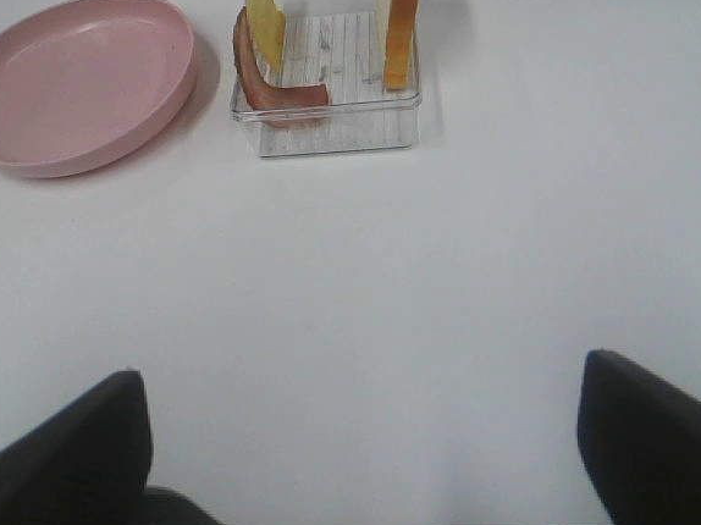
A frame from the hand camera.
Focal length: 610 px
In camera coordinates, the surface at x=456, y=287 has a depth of 14.9 inches.
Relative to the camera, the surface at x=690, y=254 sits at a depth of 14.6 inches.
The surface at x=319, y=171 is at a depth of 17.5 inches.
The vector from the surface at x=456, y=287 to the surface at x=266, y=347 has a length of 4.8 inches.
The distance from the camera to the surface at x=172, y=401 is 14.2 inches.
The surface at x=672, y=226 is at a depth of 15.1 inches.
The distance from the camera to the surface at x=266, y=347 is 14.6 inches.
